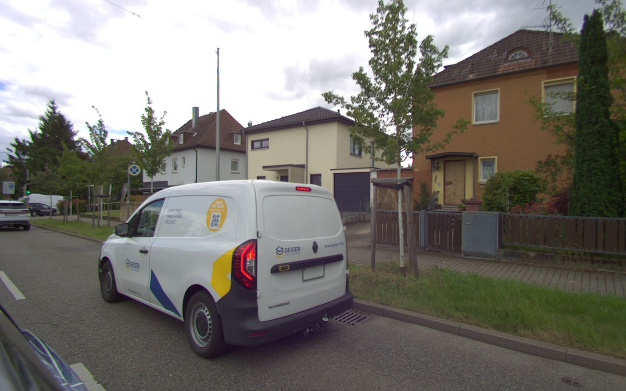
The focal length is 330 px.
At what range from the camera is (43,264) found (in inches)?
317

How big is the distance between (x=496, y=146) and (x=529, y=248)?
8884mm

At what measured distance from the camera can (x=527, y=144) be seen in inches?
554

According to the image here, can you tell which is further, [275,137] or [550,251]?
[275,137]

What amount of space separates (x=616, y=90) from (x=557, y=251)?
3.38 meters

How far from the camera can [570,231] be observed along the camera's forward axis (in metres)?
6.66

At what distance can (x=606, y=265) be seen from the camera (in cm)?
620

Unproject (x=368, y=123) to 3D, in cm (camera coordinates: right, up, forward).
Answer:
(105, 118, 562)

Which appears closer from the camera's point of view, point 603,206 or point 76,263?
point 603,206

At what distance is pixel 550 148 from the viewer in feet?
44.6

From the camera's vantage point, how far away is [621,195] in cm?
656

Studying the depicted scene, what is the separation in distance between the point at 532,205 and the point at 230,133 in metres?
30.4

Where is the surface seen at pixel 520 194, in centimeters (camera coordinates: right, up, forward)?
(619, 1, 947)

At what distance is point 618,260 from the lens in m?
6.10

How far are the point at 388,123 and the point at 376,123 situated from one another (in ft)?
1.57

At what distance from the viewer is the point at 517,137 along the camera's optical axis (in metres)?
14.3

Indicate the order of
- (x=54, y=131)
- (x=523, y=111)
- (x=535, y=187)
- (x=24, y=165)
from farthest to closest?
(x=24, y=165)
(x=54, y=131)
(x=523, y=111)
(x=535, y=187)

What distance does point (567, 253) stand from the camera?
6705 millimetres

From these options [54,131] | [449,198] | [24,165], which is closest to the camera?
[449,198]

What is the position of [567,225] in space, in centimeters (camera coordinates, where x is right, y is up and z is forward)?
(537, -63, 674)

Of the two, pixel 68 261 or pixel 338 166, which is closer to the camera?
pixel 68 261

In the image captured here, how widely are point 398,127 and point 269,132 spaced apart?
19511 millimetres

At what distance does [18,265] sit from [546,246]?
40.0ft
